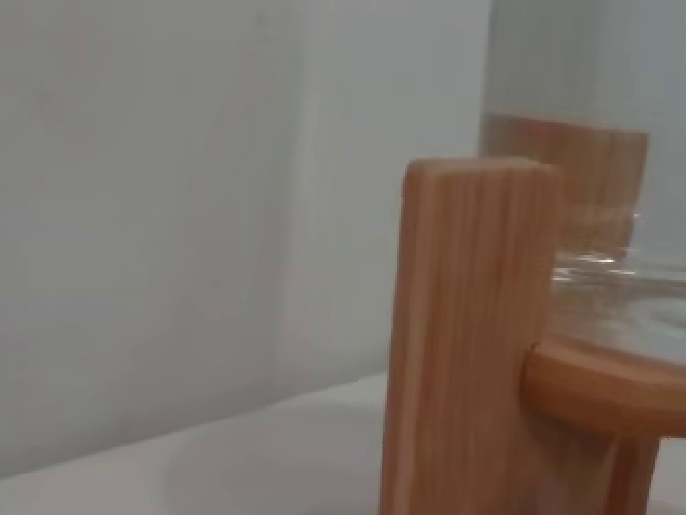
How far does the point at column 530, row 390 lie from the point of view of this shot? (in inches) 10.1 in
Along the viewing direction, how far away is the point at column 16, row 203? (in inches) 16.5 in
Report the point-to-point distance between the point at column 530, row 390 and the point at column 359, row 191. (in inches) 11.9 in
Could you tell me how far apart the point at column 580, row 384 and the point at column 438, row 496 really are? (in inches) 1.6 in
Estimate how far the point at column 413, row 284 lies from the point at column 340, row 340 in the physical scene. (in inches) 12.5 in
